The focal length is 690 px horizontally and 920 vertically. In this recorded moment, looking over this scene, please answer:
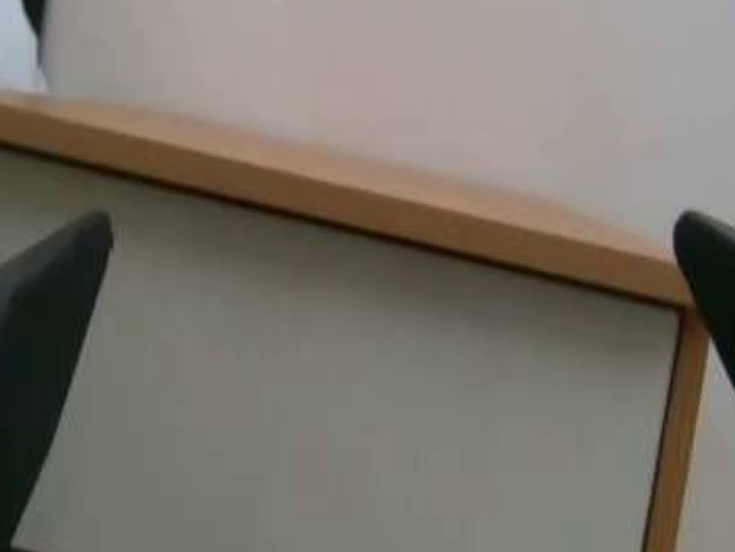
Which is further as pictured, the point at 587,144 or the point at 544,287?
the point at 587,144

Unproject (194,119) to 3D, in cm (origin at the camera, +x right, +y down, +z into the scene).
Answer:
(-16.1, -10.9, 62.1)

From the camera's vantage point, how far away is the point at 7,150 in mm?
301

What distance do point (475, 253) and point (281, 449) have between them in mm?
110

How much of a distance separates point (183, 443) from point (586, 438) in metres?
0.181

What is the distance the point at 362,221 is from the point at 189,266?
0.263ft

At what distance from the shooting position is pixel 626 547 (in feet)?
1.041

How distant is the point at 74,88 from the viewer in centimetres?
62.4

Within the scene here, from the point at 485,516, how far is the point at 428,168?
1.122 ft

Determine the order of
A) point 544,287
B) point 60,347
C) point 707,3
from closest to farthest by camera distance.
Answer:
point 60,347 < point 544,287 < point 707,3

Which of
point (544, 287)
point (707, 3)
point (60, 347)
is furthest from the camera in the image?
point (707, 3)

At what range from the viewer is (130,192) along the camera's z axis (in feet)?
0.979

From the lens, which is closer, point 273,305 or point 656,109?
point 273,305

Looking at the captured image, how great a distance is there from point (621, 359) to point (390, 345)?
100 mm

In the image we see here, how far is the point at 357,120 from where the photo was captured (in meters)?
0.619

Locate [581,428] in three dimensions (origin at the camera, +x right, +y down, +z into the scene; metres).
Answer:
(0.094, 0.050, 0.310)

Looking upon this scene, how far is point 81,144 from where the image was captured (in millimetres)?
288

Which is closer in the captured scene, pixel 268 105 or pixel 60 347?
pixel 60 347

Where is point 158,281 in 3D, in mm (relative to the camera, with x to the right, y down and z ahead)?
(-95, 2, 304)

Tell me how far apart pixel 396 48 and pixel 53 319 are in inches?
21.32

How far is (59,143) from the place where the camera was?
0.288 m

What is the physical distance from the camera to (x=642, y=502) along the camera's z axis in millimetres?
315

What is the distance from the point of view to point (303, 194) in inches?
11.24
